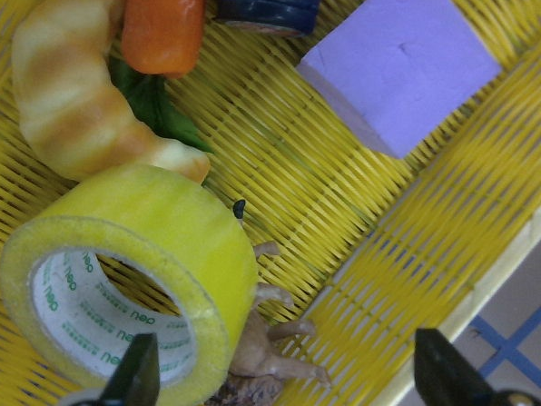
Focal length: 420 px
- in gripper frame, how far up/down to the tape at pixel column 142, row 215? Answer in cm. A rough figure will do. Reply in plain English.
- You'd move 5 cm up.
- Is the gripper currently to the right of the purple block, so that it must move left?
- nope
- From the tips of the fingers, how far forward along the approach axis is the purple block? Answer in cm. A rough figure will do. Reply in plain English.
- I'd say 3 cm.
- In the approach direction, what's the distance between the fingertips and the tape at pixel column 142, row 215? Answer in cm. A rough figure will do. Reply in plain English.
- Approximately 1 cm.
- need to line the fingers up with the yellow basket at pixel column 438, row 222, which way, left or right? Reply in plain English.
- Right, as far as I can tell.
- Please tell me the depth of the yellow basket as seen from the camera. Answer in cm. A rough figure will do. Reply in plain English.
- I'd estimate 23 cm.
